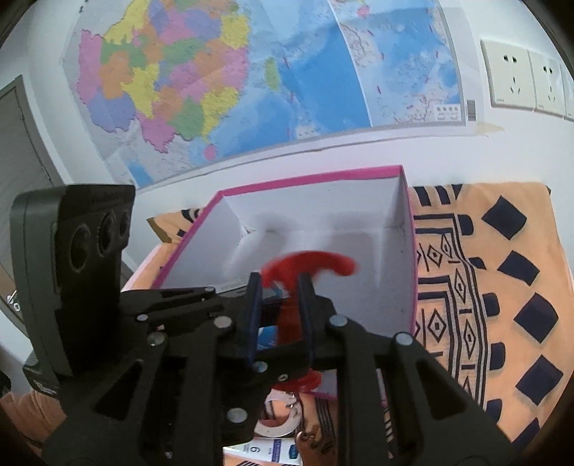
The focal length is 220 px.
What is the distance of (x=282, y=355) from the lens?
0.092 meters

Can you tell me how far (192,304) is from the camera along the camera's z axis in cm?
13.4

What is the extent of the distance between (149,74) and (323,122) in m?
0.338

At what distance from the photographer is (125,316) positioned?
0.097 metres

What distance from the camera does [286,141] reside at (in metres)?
0.310

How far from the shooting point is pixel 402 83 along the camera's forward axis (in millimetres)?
189

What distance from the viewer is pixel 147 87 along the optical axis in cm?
31.3

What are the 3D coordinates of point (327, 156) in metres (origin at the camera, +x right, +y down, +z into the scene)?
(0.071, -0.099, 0.304)

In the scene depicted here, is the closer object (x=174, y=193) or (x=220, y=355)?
(x=220, y=355)

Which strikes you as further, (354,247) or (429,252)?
(354,247)

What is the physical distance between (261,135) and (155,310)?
28.0 cm

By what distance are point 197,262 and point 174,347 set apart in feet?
0.896

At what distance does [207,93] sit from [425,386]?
1.299ft

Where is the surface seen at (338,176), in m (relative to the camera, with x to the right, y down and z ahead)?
(0.076, -0.061, 0.266)

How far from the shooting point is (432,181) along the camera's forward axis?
25.3 centimetres

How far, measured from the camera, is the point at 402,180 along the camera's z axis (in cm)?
22.4

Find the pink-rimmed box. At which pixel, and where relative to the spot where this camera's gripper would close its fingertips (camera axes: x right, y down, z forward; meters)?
(316,179), offset (0.049, -0.096, 0.155)

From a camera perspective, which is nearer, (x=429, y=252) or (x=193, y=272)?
(x=429, y=252)
